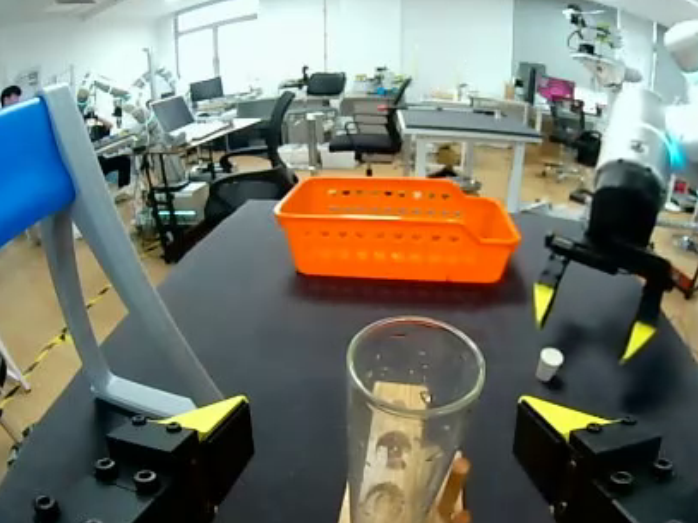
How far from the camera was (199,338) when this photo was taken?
36.4cm

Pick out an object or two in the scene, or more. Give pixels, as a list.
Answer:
- tube (414, 441)

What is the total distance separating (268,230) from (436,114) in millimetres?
1721

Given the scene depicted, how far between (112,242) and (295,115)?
7.204 feet

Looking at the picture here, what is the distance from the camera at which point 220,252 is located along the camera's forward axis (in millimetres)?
529

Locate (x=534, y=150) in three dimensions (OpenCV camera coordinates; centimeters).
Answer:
(240.4, -149.1, 419.0)

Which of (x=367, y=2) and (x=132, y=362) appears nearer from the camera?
(x=132, y=362)

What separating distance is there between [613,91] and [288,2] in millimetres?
4563

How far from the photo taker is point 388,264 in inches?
17.14

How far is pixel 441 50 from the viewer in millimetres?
4325

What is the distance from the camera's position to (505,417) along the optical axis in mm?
260

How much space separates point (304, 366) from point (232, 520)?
0.162 m

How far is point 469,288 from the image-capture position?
426mm

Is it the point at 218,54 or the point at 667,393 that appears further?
the point at 218,54

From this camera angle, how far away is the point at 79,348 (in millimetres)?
250

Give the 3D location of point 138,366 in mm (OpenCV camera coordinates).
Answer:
(-223, 107, 325)

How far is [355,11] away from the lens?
4173 millimetres

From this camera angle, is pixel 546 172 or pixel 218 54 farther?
pixel 218 54
